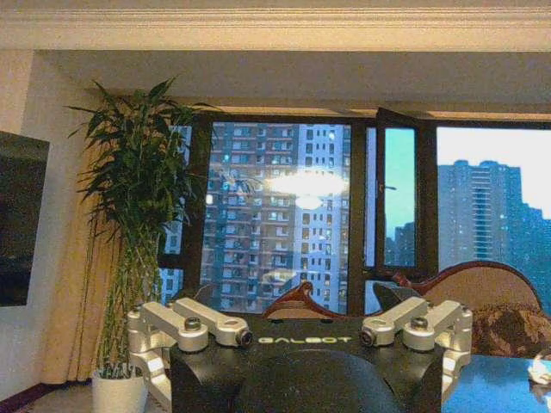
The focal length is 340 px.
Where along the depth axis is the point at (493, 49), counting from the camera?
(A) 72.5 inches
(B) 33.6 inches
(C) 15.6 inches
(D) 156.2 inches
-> A
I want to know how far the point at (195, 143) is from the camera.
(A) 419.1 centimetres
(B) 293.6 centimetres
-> B
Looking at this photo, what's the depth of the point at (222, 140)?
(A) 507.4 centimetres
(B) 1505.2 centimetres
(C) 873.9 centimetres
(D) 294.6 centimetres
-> D
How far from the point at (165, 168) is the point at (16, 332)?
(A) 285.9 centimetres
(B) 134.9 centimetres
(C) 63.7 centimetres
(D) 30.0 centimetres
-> B
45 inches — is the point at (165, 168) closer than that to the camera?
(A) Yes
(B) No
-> B
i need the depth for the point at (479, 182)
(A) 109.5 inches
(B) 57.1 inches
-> A
